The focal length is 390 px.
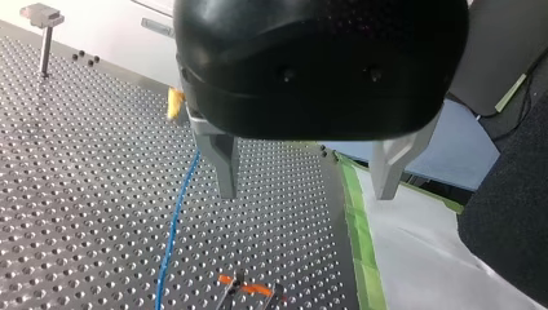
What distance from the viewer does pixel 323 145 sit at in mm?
887

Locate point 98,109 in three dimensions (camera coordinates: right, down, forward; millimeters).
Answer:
(-287, -93, 630)

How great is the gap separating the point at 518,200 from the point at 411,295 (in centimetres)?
35.2

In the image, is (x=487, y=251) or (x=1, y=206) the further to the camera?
(x=487, y=251)

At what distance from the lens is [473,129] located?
3.979 ft

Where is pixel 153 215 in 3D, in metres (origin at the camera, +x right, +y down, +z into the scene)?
(-0.152, 0.058, 0.477)

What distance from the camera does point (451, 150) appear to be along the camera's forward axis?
1.067m

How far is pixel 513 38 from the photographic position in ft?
3.832

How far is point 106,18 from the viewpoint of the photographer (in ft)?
3.598

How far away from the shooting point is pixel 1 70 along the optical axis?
60.7cm

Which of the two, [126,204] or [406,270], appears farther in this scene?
[406,270]

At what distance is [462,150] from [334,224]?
2.069ft

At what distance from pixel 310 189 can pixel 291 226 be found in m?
0.134

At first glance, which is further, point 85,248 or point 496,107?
point 496,107

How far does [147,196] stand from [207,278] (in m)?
0.145

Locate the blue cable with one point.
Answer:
(173, 226)

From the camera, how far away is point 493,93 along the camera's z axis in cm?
123.3

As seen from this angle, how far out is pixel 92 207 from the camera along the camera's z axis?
17.64 inches

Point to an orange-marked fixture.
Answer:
[250,289]
